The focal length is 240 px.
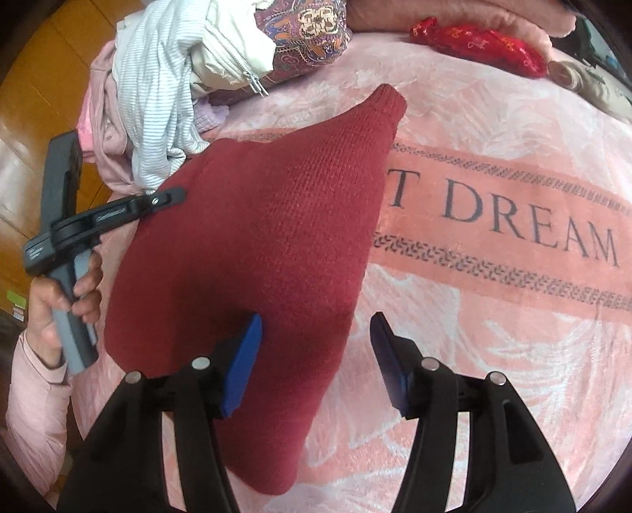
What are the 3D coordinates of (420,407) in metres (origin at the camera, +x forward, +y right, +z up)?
(0.061, 0.032, -0.046)

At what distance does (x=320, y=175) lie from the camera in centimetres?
13.7

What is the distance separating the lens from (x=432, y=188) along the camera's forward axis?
0.580ft

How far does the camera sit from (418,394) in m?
0.065

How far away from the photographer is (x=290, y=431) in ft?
0.341

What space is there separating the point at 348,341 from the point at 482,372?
0.307 ft

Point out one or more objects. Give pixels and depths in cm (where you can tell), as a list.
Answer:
- dark red knit garment [268, 220]
- red pouch [481, 43]
- paisley cushion [311, 31]
- pink blanket [493, 355]: 11.4 cm

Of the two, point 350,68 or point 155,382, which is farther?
point 350,68

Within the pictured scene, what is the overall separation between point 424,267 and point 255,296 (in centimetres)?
11.1

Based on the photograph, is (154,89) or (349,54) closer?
(154,89)

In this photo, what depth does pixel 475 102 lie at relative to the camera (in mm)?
207

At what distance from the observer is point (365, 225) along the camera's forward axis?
0.138 meters

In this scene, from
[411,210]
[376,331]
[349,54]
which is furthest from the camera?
[349,54]

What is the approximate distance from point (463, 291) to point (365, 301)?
6.8 cm

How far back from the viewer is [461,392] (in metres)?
0.062

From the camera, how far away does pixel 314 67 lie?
0.298m

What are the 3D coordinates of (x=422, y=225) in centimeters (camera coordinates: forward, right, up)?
(16.8, 7.8, 2.6)

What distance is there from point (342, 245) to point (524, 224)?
0.483ft
